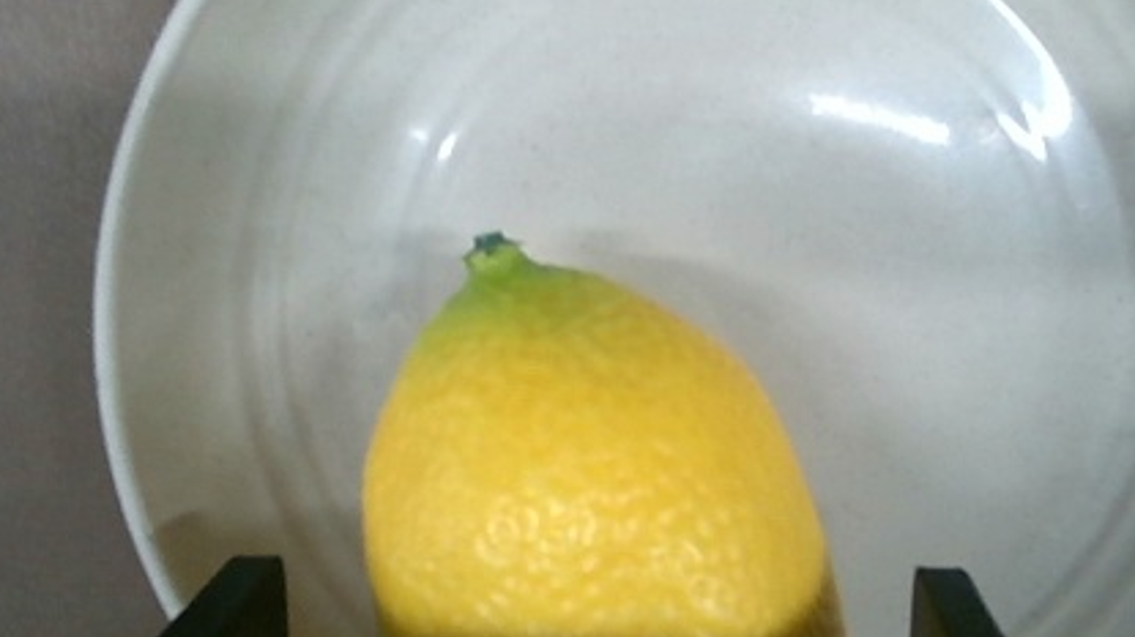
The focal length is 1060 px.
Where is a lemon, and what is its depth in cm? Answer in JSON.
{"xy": [600, 575], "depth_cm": 12.3}
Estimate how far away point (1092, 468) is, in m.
0.184
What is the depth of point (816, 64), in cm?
17.3
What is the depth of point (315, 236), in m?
0.166
